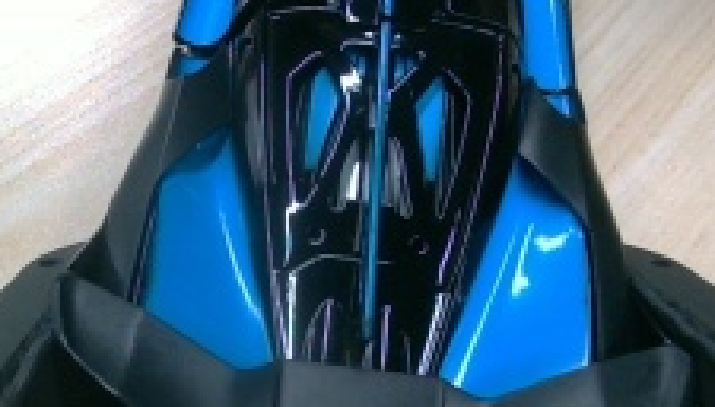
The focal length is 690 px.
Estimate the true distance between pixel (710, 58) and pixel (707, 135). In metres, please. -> 0.021 m.
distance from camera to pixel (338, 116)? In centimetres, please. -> 8.1 cm.
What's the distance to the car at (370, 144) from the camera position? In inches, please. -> 3.1 in.
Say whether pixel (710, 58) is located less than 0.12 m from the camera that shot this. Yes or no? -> No.
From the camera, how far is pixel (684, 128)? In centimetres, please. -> 14.0 cm.
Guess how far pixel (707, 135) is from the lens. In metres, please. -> 0.140 m.
